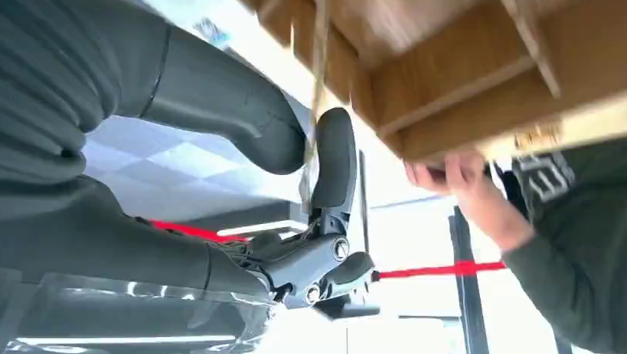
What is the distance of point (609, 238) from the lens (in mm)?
627

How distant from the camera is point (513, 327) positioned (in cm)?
270.6

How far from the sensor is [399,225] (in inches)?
152.25

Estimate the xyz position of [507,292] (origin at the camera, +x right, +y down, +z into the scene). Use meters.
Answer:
(1.675, 0.997, 2.820)

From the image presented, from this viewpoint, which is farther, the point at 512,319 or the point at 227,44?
the point at 512,319

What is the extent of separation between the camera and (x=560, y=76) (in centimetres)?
17.3

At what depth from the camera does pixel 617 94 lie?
15.5cm

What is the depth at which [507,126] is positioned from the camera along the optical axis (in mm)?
184

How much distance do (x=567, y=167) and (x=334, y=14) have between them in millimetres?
748

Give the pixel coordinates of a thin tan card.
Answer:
(318, 76)

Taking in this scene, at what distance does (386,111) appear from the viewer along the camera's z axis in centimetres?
21.4

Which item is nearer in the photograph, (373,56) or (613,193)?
(373,56)

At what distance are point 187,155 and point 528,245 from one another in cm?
232.8

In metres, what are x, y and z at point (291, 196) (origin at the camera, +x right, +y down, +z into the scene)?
(-0.234, 0.210, 3.508)

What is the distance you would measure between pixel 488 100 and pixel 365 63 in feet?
0.28

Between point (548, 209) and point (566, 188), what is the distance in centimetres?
6.1

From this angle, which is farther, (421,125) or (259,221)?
(259,221)

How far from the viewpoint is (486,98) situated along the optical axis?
0.20 m
